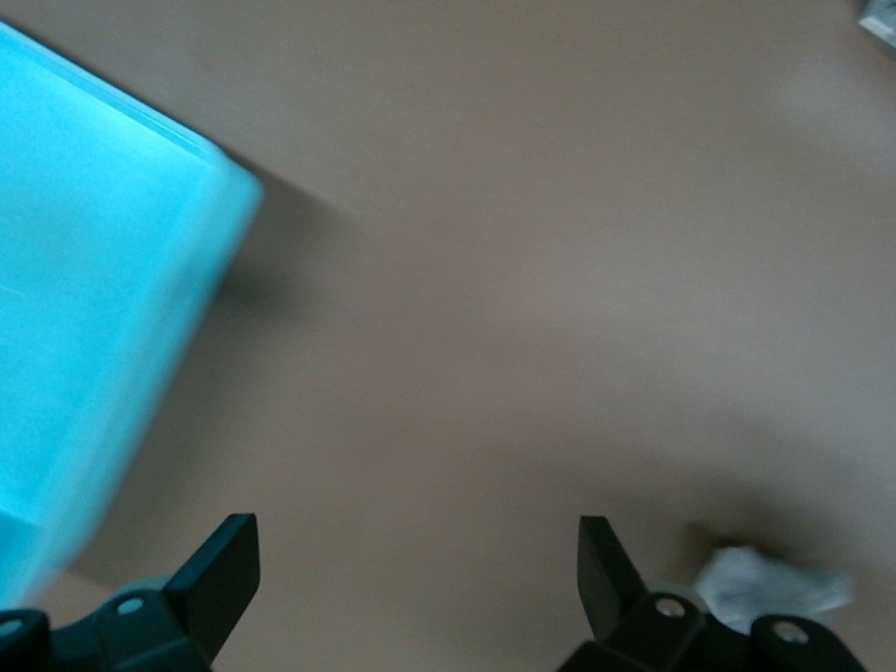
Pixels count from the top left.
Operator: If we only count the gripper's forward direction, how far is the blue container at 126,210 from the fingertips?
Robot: 0.201m
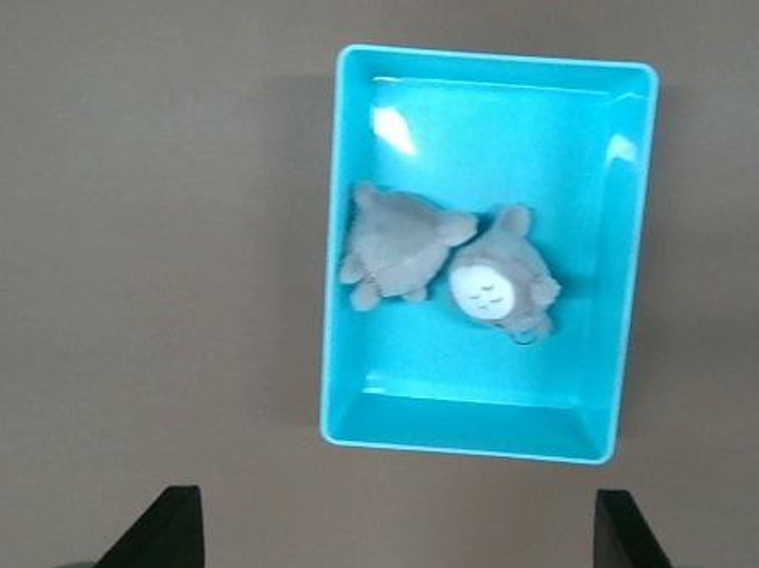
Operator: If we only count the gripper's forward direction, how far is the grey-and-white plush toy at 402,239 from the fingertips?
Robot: 0.398m
